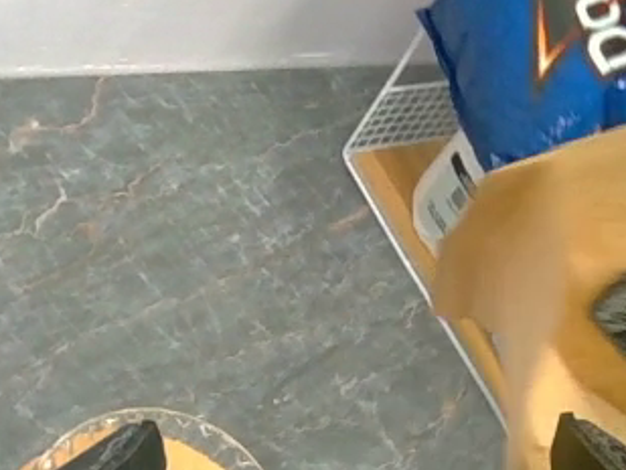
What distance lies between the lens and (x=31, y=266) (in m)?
0.576

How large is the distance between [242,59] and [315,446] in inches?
13.65

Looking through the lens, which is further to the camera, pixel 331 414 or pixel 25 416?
pixel 331 414

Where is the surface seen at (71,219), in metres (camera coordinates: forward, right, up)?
(0.609, -0.162, 0.009)

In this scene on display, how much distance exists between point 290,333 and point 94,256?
14.3cm

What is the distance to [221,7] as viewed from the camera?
0.703 m

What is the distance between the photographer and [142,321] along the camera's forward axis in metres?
0.583

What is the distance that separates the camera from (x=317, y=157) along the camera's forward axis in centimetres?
73.5

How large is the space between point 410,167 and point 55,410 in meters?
0.361

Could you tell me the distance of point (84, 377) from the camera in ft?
1.784

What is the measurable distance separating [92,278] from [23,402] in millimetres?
100

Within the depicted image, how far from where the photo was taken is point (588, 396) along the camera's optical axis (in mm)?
168

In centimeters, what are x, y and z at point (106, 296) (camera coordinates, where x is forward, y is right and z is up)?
(58.3, -13.5, -4.2)

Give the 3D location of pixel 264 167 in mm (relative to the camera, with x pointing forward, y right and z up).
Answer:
(706, -37, 52)

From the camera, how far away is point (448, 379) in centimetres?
64.9

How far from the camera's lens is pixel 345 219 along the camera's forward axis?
2.314 feet

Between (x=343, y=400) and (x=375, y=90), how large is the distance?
32.6 centimetres

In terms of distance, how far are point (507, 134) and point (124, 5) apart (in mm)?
307

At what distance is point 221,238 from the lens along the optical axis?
64.8cm
